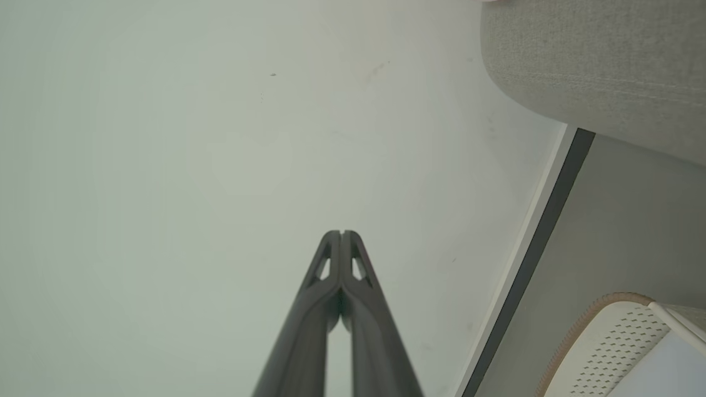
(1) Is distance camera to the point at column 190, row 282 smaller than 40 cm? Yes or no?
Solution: no
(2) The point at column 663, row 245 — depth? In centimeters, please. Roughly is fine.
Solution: approx. 44 cm
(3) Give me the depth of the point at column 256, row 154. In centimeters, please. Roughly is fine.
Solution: approx. 55 cm
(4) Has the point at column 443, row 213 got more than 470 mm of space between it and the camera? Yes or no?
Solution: yes
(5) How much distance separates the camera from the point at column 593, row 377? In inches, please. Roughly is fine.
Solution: approx. 17 in
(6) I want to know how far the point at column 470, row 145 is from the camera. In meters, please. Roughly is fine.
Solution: approx. 0.58 m
